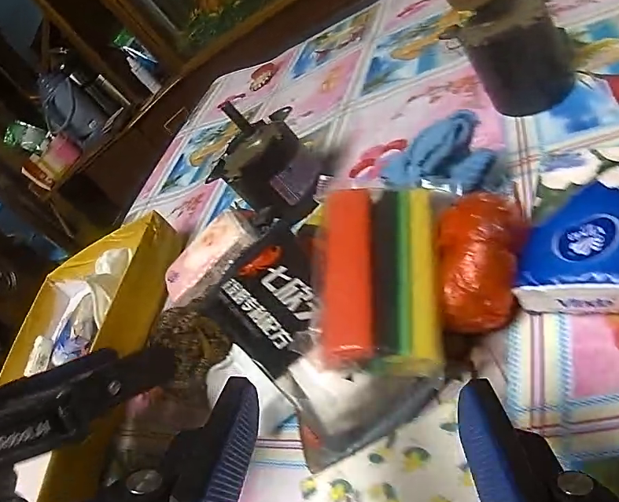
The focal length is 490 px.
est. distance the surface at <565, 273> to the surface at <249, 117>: 19.7 inches.
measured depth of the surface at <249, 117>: 23.2 inches.
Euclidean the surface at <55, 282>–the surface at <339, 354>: 19.6 inches.
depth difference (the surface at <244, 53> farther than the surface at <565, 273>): 51.2 inches.
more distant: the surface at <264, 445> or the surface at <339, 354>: The surface at <264, 445>.
